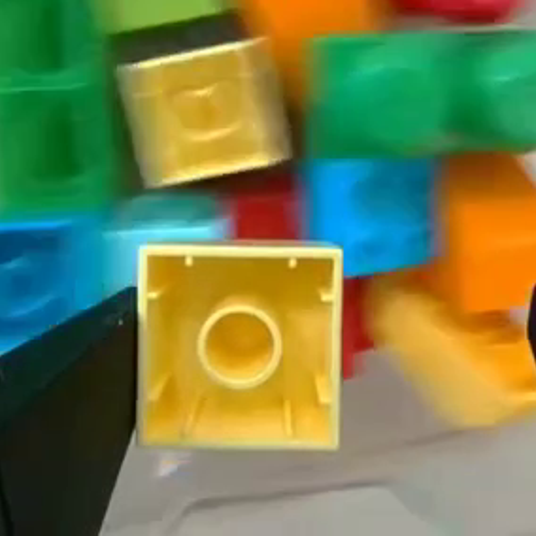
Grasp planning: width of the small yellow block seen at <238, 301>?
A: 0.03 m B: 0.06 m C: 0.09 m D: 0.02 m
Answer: A
